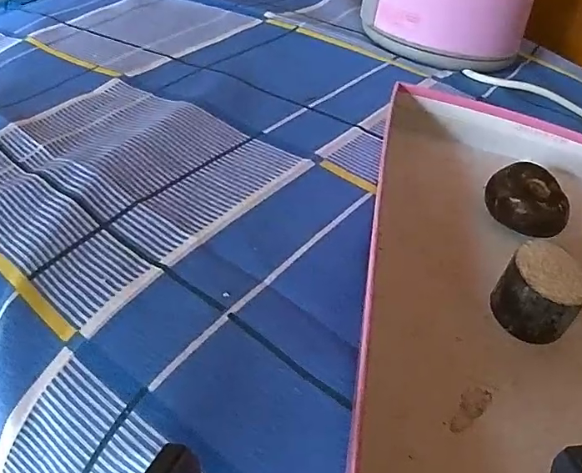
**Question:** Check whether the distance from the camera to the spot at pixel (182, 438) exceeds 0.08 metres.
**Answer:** yes

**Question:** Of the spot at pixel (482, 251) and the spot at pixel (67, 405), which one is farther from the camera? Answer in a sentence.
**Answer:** Of the spot at pixel (67, 405) and the spot at pixel (482, 251), the camera is farther from the spot at pixel (482, 251).

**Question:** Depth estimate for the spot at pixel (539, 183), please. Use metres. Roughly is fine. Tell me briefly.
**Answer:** The depth of the spot at pixel (539, 183) is 0.23 metres.

